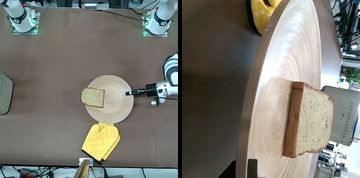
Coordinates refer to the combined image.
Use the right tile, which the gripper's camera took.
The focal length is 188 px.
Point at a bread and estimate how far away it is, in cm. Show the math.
Position in the image: (311, 119)
Opposite edges: (305, 153), (314, 88)
Span in pixels = sqrt((314 - 305)**2 + (153 - 88)**2) = 66 px
Real span ~ 10.4 cm
Distance = focal length * real span / span in pixels = 188 * 10.4 / 66 = 29.6 cm
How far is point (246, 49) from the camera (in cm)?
26.7
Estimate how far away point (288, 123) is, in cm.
27.3
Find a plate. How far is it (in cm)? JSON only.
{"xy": [277, 92], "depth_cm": 23.1}
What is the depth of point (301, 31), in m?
0.247
